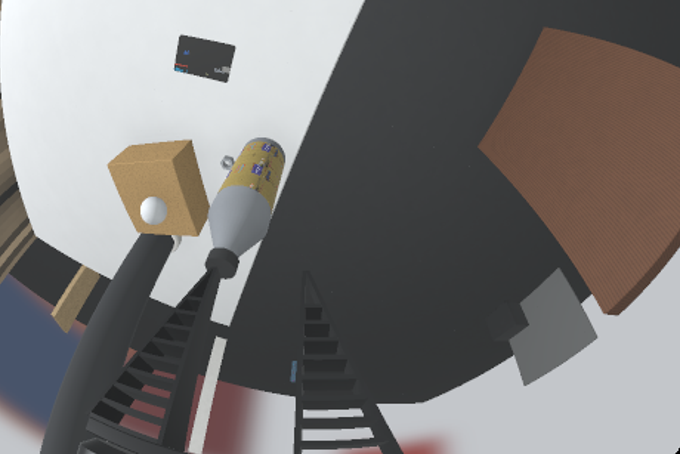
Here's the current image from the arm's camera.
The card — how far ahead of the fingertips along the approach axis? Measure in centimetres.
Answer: 29.3 centimetres
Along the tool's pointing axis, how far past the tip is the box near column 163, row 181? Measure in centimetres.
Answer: 22.9 centimetres
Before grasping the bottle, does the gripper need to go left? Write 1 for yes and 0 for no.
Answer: 1
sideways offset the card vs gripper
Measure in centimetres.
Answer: left 12.5 centimetres
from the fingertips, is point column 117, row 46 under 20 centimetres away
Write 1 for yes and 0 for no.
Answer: 0
